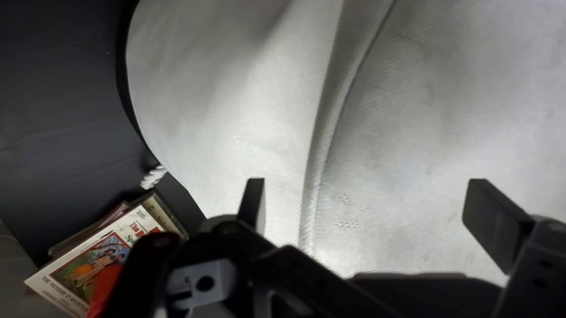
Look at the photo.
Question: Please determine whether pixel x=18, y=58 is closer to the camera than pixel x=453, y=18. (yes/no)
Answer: No.

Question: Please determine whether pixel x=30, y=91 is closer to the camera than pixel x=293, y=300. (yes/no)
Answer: No.

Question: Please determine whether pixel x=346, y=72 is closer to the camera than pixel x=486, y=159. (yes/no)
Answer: Yes.

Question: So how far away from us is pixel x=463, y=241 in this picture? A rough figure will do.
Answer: 8 in.

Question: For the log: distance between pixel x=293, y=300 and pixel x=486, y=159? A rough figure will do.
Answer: 6 in.

